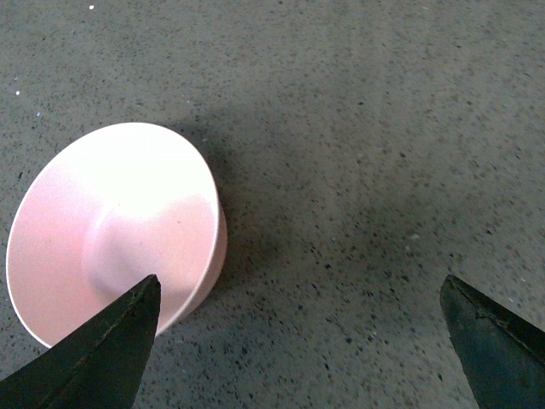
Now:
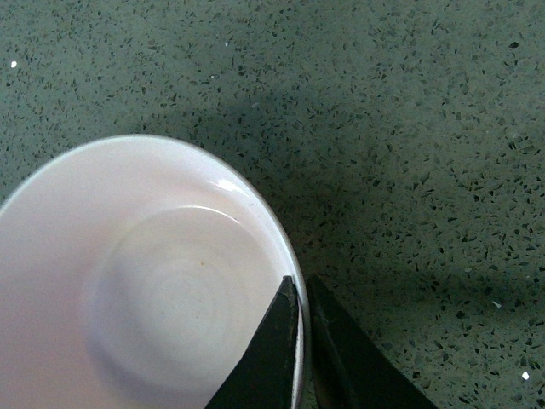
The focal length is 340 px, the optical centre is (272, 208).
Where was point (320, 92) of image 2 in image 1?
[245, 132]
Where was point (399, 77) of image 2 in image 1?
[292, 123]
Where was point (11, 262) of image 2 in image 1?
[38, 233]
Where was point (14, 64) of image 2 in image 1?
[39, 112]
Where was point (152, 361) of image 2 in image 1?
hidden
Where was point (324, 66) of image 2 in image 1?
[248, 116]
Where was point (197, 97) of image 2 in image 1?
hidden
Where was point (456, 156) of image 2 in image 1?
[324, 169]
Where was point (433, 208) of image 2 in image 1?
[311, 201]
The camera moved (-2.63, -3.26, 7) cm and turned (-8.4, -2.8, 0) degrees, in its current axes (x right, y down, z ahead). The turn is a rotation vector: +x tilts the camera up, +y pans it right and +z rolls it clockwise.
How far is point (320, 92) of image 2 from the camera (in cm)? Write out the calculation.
Same point in image 1: (245, 132)
Lens distortion: small
With the camera's turn undone = (245, 132) rotated by (8.4, 2.8, 0) degrees = (261, 78)
Disparity in x = 261 - 320 = -59 px
Pixels from centre = 261 - 272 = -11 px
Depth = (focal length * move right - pixels from centre * move ahead) / disparity = (340 * (-2.63) - (-11) * 7) / (-59) = (-894.2 - (-77)) / (-59) = -817.2 / (-59) = 13.9 cm
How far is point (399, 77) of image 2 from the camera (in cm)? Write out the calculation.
Same point in image 1: (292, 123)
Lens distortion: small
With the camera's turn undone = (292, 123) rotated by (8.4, 2.8, 0) degrees = (310, 67)
Disparity in x = 310 - 399 = -89 px
Pixels from centre = 310 - 272 = 38 px
Depth = (focal length * move right - pixels from centre * move ahead) / disparity = (340 * (-2.63) - 38 * 7) / (-89) = (-894.2 - 266) / (-89) = -1160.2 / (-89) = 13.0 cm
